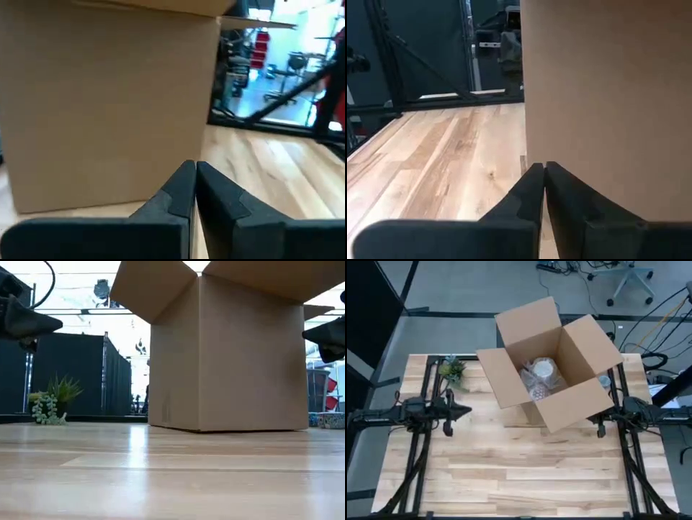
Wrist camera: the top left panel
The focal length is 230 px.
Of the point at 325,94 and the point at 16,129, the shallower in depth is the point at 16,129.
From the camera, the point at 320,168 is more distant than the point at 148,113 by 22.2 centimeters.
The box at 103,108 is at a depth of 27.1 centimeters.
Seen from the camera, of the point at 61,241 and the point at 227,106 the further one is the point at 227,106.
